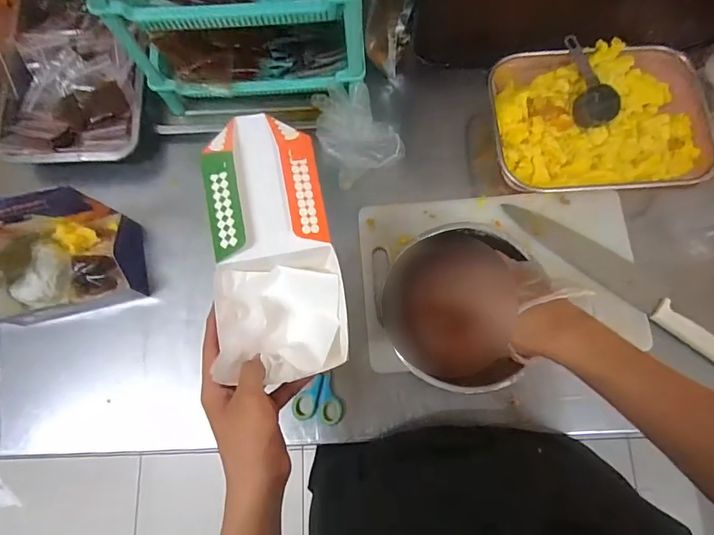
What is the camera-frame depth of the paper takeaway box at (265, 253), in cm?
41.8
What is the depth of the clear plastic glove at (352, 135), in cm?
60.0
